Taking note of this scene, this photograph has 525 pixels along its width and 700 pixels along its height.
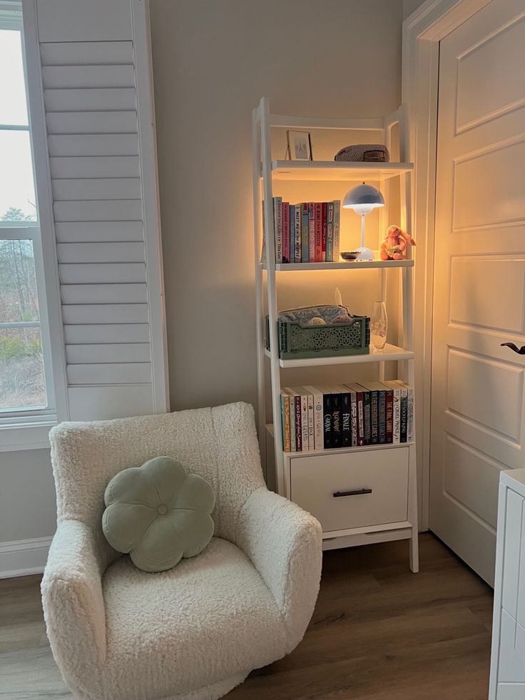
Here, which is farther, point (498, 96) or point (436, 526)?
point (436, 526)

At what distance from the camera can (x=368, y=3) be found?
2.11m

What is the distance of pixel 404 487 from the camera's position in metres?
2.06

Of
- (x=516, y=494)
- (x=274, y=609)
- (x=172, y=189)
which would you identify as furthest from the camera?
(x=172, y=189)

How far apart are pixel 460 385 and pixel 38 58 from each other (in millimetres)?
1964

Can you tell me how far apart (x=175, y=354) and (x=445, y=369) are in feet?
3.70

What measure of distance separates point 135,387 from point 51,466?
0.51 meters

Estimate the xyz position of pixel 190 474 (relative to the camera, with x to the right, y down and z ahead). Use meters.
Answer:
(-0.25, 0.44, 1.85)

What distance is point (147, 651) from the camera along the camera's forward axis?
4.30ft

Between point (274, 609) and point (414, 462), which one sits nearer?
point (274, 609)

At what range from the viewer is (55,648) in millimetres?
1276

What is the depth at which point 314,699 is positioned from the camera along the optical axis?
1.52 meters

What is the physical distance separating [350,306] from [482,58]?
1032 millimetres

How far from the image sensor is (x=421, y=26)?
2.02 meters

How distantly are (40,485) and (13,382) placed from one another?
0.43 meters

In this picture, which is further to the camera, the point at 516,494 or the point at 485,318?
the point at 485,318

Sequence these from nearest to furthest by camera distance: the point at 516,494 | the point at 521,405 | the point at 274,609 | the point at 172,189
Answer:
1. the point at 516,494
2. the point at 274,609
3. the point at 521,405
4. the point at 172,189

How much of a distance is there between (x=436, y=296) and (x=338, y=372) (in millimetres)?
531

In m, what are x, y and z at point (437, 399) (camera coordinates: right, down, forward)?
(0.76, 0.22, 2.26)

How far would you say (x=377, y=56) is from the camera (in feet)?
7.09

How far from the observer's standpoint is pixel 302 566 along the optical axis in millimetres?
1455

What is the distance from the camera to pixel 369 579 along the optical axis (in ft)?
6.84

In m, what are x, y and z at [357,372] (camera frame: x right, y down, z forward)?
(0.43, 0.10, 2.37)
